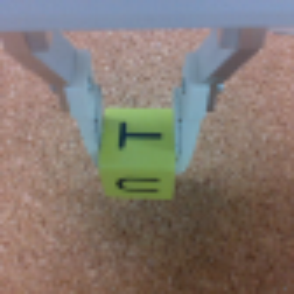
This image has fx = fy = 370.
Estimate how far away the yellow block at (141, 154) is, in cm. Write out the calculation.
True size ≈ 3.7 cm
Opposite edges: (99, 154), (173, 154)
Size in pixels = 173 - 99 = 74 px
Distance = focal length * true size / size in pixels = 370 * 3.7 / 74 = 18.5 cm
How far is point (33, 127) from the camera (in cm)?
26.6
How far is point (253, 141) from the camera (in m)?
0.248
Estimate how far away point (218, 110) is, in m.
0.265
